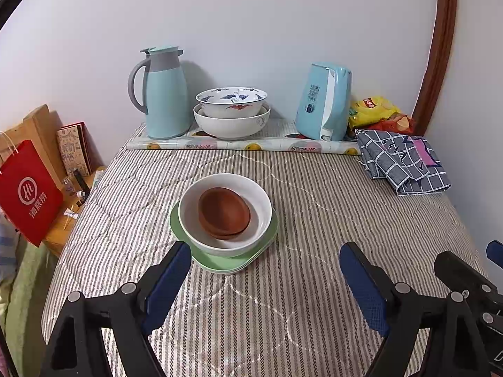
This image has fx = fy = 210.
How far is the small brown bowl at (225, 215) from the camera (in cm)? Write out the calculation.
Actual size: about 7.3 cm
Edges: (207, 190), (237, 235)
Size in pixels = sqrt((237 - 207)^2 + (235 - 190)^2) = 54 px
Depth = focal length * actual size / size in pixels = 210 * 7.3 / 54 = 28.4 cm
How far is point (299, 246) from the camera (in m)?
0.323
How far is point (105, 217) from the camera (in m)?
0.321
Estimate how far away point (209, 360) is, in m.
0.187
